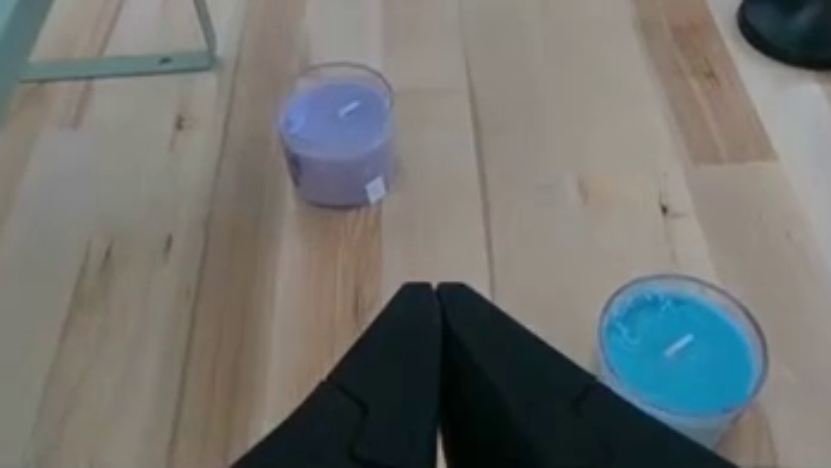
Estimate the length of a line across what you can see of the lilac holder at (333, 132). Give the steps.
Real span ≈ 5.1 cm
Opposite edges: (280, 134), (395, 134)
Span in the image = 395 − 280 = 115 px
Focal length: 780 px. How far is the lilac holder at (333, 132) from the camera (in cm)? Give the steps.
Distance = focal length × real span ÷ span in the image = 780 × 5.1 ÷ 115 = 34.6 cm
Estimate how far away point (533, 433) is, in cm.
6.5
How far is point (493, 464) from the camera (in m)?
0.075
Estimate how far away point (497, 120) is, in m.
0.392
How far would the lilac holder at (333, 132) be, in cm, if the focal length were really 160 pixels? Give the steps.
Distance = focal length × real span ÷ span in the image = 160 × 5.1 ÷ 115 = 7.1 cm
